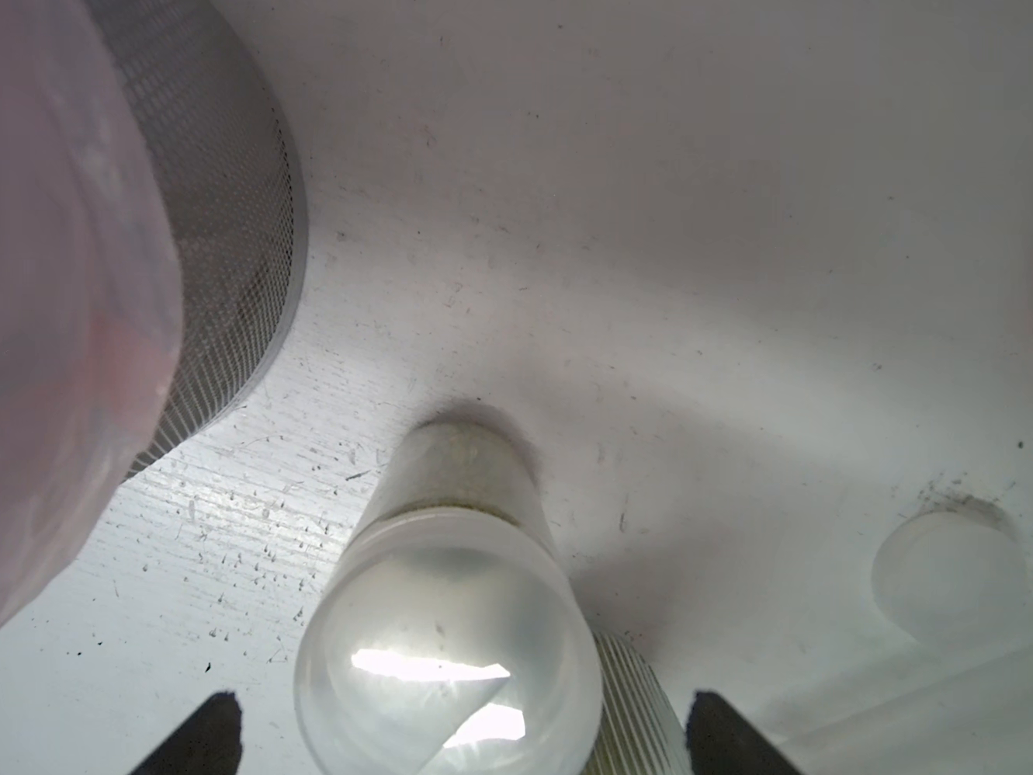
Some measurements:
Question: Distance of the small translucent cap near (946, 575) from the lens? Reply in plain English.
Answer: 0.238m from the camera.

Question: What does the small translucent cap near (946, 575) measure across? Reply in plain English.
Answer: Around 0.067m, I'd say.

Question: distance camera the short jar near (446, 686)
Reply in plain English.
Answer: It's 0.106m away.

